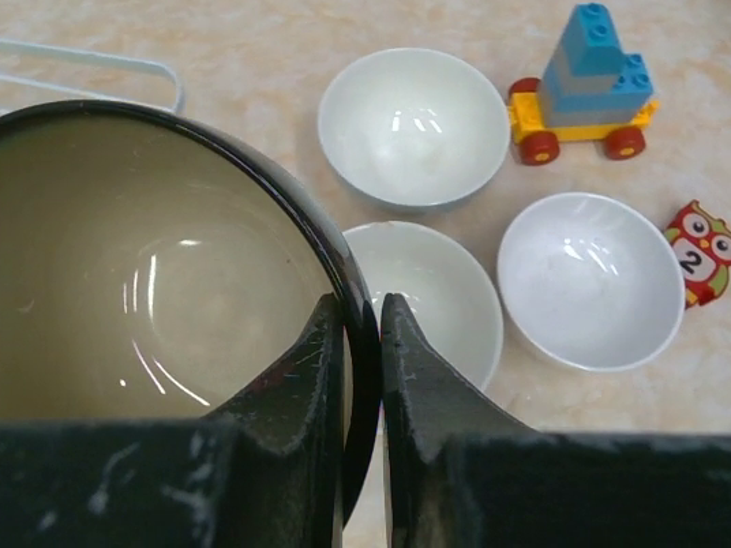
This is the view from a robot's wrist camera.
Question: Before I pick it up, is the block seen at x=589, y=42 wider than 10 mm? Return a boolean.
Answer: True

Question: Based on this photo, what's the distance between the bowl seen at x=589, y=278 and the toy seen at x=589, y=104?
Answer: 117 mm

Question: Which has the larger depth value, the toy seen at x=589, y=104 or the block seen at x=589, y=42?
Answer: The toy

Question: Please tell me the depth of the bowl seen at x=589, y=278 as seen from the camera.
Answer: 397 mm

